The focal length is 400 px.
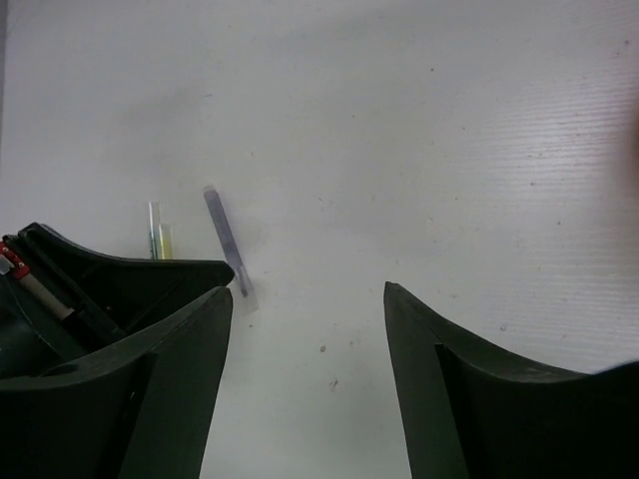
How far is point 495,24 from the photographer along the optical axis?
0.251 meters

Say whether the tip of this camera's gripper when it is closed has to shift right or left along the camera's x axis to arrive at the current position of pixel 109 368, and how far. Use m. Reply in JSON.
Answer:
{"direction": "left", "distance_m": 0.035}

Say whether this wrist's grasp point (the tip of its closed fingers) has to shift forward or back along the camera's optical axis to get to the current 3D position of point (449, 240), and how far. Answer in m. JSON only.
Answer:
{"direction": "forward", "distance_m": 0.111}

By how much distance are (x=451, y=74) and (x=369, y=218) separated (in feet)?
0.364

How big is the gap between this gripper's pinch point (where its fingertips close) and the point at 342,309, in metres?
0.150

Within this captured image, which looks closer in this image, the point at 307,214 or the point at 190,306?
the point at 190,306

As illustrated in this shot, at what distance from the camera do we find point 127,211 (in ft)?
1.366

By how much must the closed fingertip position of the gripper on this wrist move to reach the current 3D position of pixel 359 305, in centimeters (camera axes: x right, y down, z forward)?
(3.3, 2.7, 13.9)

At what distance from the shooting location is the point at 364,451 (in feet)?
0.928

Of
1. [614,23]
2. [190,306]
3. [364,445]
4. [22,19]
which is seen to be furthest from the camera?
[22,19]

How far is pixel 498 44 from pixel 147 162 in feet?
1.093

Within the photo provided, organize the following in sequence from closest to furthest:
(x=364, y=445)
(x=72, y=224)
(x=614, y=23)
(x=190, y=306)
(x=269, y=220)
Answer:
(x=190, y=306) < (x=614, y=23) < (x=364, y=445) < (x=269, y=220) < (x=72, y=224)

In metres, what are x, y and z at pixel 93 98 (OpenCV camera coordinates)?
(-0.265, -0.168, 0.454)

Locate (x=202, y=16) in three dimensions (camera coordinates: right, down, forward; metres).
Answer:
(-0.114, -0.217, 0.375)

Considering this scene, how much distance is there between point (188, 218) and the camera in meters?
0.373

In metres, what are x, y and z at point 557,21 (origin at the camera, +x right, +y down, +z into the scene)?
(0.142, -0.133, 0.234)

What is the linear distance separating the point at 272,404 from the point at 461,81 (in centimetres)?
28.1

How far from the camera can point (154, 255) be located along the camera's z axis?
38.4cm

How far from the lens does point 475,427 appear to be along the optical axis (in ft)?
0.206

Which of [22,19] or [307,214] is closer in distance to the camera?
[307,214]

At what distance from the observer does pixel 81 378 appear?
0.066m

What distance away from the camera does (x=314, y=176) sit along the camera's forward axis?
31.0 cm

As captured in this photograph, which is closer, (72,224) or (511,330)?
(511,330)

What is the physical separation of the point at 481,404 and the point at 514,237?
207 millimetres

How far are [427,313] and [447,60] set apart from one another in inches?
8.57

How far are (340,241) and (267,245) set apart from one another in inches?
2.66

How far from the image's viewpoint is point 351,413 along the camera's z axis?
11.36 inches
